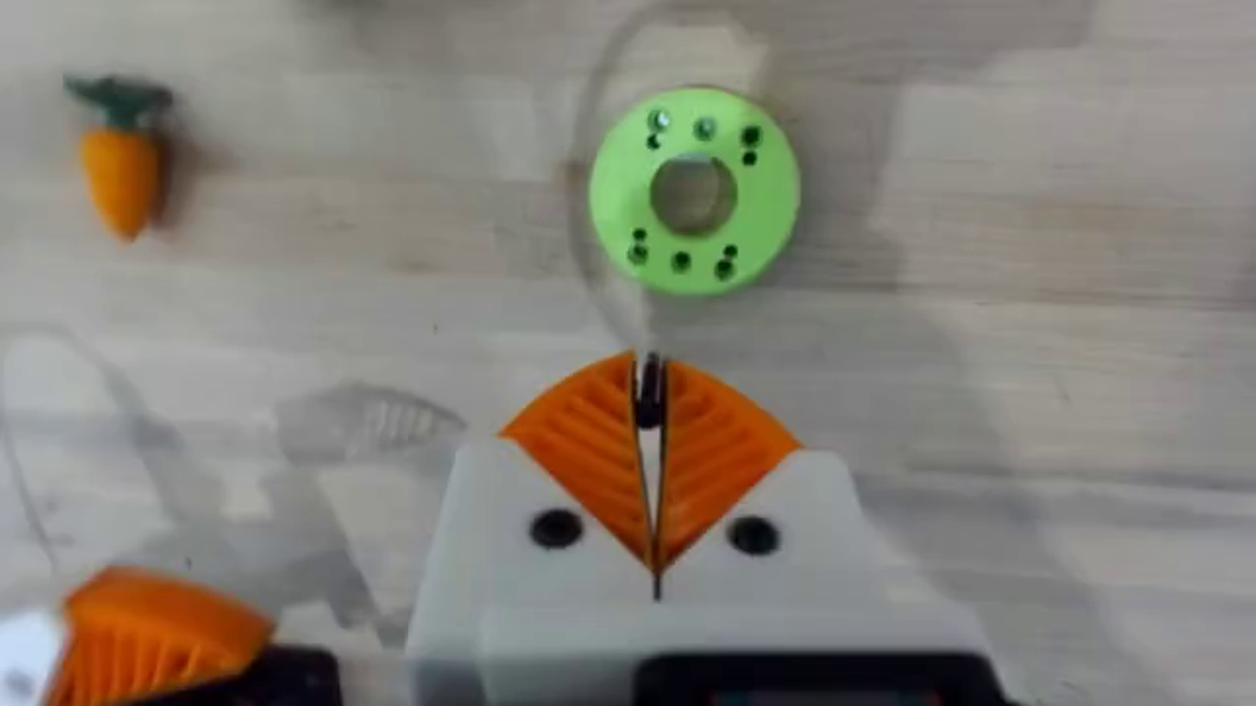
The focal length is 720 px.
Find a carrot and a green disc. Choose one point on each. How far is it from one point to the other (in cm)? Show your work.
Carrot: pixel (120, 155), depth ≈ 32.0 cm
Green disc: pixel (695, 124), depth ≈ 29.7 cm
Offset in the image plane ≈ 25.5 cm
Depth offset = 32.0 - 29.7 = 2.3 cm
Distance = √(offset in the image plane² + depth offset²) = √(25.5² + 2.3²) = 25.6 cm
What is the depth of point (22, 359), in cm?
39.0
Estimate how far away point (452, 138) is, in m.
0.33
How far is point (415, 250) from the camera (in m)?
0.35
